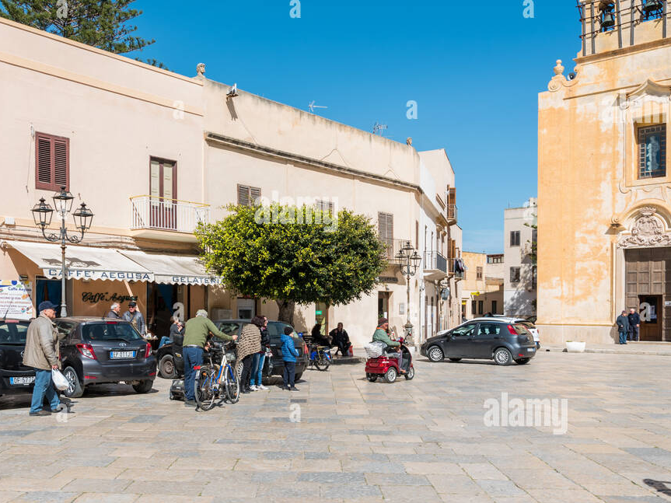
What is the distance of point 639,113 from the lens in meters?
32.1

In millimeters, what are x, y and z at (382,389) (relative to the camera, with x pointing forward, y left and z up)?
(15335, -976, -2926)

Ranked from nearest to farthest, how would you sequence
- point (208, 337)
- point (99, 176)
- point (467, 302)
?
1. point (208, 337)
2. point (99, 176)
3. point (467, 302)

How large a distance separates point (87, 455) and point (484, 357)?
1716 centimetres

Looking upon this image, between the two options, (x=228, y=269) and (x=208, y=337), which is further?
(x=228, y=269)

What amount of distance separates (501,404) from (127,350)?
22.1 ft

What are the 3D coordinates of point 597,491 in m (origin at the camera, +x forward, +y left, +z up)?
(6.69, -2.37, -2.18)

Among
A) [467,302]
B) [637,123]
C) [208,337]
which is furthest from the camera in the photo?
[467,302]

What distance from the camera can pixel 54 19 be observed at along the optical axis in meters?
36.4

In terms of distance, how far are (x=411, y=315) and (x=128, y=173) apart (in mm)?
17040

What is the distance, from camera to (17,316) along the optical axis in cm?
1803

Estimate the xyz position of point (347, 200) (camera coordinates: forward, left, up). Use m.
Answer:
(30.23, -0.47, 2.15)

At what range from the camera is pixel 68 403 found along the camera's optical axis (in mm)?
11258

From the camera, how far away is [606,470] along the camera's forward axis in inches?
298

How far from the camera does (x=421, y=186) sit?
35.3 m

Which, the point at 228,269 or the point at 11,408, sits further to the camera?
the point at 228,269

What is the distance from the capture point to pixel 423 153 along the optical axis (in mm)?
47351

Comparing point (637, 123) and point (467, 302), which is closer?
point (637, 123)

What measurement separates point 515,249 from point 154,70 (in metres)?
48.0

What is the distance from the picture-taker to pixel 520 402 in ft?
43.0

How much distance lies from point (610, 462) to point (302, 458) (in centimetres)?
335

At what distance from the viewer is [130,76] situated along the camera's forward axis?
71.3ft

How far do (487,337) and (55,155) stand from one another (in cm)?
1412
